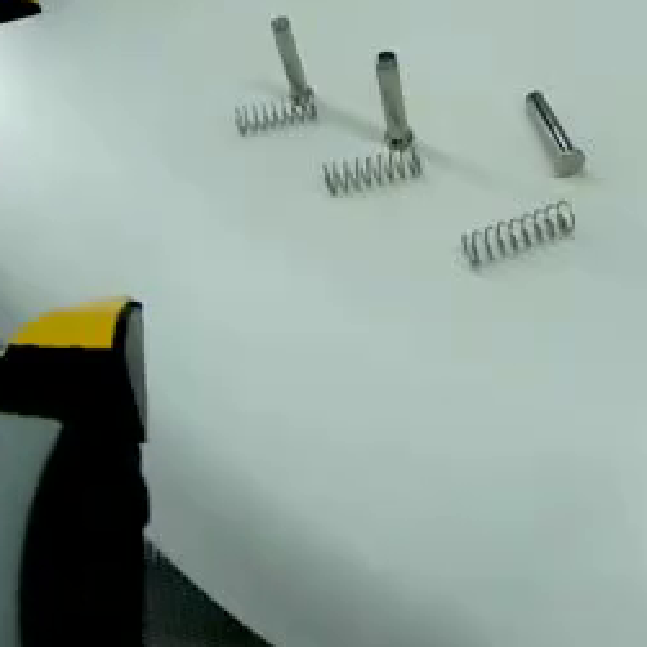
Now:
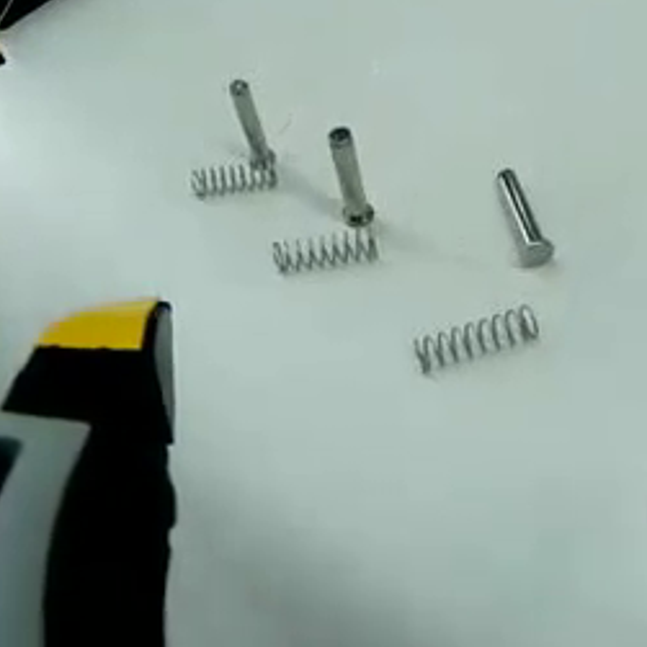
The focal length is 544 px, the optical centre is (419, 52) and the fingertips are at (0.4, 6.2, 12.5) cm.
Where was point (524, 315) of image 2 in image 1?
[562, 211]
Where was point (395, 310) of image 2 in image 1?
[439, 217]
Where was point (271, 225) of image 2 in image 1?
[317, 150]
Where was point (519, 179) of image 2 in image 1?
[547, 99]
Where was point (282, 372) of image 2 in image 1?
[336, 282]
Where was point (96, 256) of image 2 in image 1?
[138, 200]
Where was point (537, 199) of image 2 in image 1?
[565, 117]
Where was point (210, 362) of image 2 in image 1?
[263, 280]
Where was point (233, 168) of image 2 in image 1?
[274, 104]
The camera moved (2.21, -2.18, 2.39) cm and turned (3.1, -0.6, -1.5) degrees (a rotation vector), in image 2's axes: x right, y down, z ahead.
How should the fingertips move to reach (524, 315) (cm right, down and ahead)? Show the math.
Same point in image 1: (562, 211)
Lens distortion: too large to triangulate
Depth by eye ≈ 21.1 cm
Right of the camera ≈ 4.5 cm
Down from the camera ≈ 11.3 cm
Offset = (right, down, depth) − fingertips = (4.5, 11.3, 21.1) − (0.4, 6.2, 12.5) = (4.1, 5.1, 8.6) cm
Would closing now pinch that exact spot? no
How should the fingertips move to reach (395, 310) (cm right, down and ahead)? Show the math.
Same point in image 1: (439, 217)
Lens distortion: too large to triangulate
Depth by eye ≈ 22.8 cm
Right of the camera ≈ -1.1 cm
Down from the camera ≈ 11.8 cm
Offset = (right, down, depth) − fingertips = (-1.1, 11.8, 22.8) − (0.4, 6.2, 12.5) = (-1.5, 5.6, 10.3) cm
Would closing now pinch that exact spot? no
